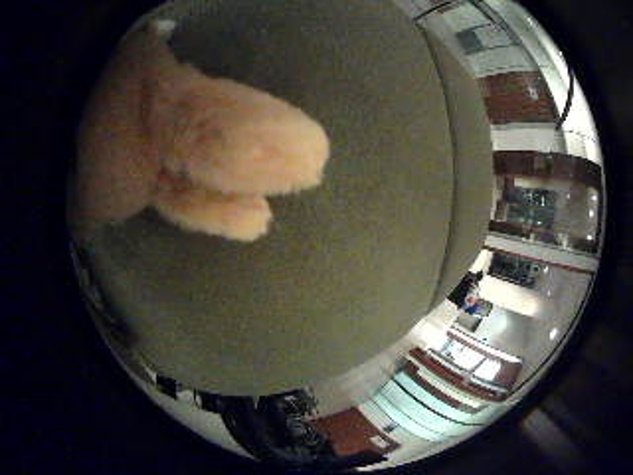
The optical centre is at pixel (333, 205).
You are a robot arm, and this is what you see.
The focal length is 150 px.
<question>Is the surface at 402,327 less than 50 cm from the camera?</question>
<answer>Yes</answer>
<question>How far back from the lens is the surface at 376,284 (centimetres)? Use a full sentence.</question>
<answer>The surface at 376,284 appears at a camera distance of 14.1 cm.</answer>
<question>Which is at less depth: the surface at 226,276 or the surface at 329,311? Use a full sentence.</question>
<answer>Of the two, the surface at 226,276 and the surface at 329,311, the one nearest the camera is the surface at 226,276.</answer>
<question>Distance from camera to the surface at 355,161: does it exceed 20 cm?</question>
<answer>No</answer>
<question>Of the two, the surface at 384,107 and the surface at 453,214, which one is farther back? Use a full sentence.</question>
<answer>Of the surface at 384,107 and the surface at 453,214, the more remote from the camera is the surface at 453,214.</answer>
